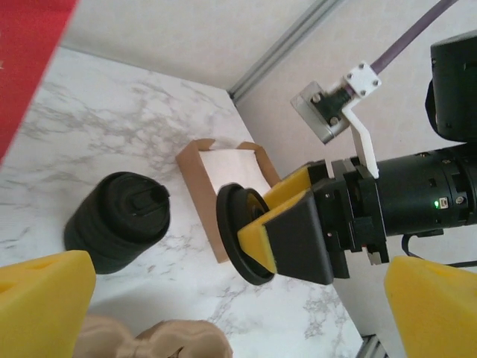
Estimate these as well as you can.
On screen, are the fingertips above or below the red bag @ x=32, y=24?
Below.
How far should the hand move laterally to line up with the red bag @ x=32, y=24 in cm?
13.0 centimeters left.
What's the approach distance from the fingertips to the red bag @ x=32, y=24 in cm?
13.1 centimeters.
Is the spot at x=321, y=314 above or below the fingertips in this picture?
Below.
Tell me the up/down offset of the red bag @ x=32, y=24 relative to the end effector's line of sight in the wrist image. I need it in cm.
6.7 centimeters up.
